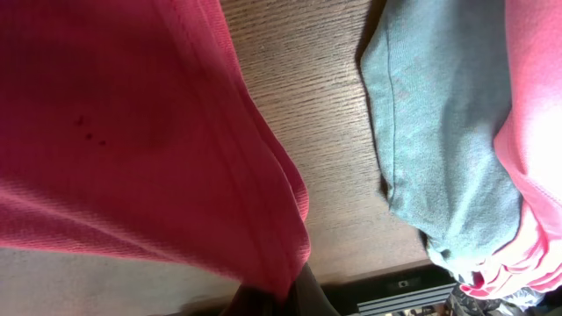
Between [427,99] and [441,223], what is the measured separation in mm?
92

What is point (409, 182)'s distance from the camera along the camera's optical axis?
0.168 metres

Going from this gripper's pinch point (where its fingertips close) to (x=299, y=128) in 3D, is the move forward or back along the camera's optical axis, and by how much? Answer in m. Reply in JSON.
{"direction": "forward", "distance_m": 0.047}

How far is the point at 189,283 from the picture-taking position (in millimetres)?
250

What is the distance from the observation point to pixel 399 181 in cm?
16.9

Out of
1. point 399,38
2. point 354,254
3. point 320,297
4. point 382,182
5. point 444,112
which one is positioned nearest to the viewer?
point 320,297

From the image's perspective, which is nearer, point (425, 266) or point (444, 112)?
point (444, 112)

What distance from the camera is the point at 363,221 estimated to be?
0.695ft

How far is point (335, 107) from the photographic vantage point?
0.136m

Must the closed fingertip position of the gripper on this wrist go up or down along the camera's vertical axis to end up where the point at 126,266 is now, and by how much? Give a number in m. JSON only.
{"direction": "down", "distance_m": 0.049}

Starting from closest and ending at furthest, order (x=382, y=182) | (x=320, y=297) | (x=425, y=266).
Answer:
(x=320, y=297) → (x=382, y=182) → (x=425, y=266)

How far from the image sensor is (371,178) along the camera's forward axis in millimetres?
177

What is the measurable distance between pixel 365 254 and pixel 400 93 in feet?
0.556

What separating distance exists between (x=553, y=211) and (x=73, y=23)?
22.5 centimetres

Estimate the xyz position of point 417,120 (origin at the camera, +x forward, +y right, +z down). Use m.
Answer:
(0.140, 0.068, -0.018)

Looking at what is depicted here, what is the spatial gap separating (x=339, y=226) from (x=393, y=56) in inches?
5.29

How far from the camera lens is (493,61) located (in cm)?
11.2

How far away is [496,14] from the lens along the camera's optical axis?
100mm

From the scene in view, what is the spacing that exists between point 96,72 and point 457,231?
0.216 meters

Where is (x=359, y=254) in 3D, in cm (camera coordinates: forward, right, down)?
(24.9, 7.1, 8.5)

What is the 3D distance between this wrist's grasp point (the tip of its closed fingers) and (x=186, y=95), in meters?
0.071

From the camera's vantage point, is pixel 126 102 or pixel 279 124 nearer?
pixel 126 102

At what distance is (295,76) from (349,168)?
70 millimetres

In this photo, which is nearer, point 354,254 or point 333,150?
point 333,150

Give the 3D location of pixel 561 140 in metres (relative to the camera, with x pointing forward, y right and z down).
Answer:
(0.103, 0.104, -0.006)

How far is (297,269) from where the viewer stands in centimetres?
7.4

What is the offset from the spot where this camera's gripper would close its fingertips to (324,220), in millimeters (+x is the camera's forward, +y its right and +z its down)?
(110, 33, 11)
